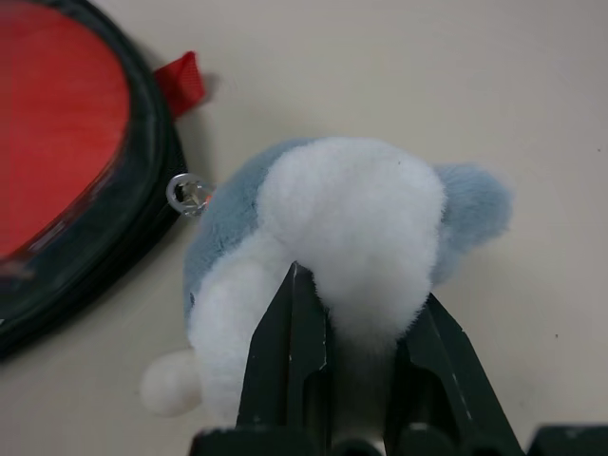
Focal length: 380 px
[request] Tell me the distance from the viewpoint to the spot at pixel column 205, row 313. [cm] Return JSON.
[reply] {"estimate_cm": 9.2}
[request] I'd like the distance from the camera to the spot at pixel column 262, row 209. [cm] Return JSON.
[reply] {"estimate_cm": 9.3}
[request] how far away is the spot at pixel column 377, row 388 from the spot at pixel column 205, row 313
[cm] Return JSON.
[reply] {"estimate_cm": 4.5}
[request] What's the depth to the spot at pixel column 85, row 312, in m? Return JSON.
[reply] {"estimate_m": 0.130}
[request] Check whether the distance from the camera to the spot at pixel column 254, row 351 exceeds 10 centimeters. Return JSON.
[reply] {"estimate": false}
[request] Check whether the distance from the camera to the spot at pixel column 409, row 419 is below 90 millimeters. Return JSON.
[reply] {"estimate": true}
